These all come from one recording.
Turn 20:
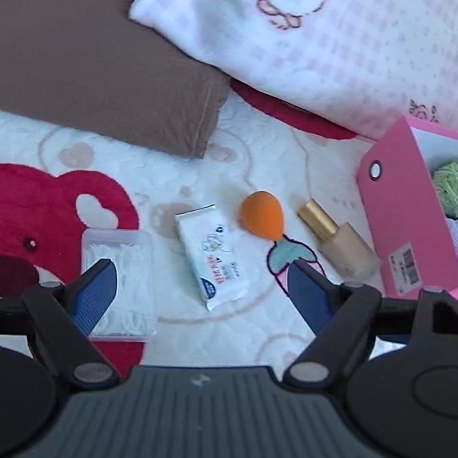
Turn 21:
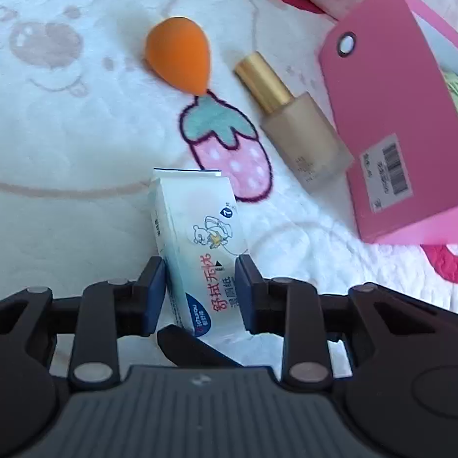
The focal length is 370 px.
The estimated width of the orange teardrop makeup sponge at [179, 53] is 4.3 centimetres.
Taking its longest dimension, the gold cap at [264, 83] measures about 4.4 centimetres.
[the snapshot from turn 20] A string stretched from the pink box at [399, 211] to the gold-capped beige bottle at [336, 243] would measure 8.3 centimetres.
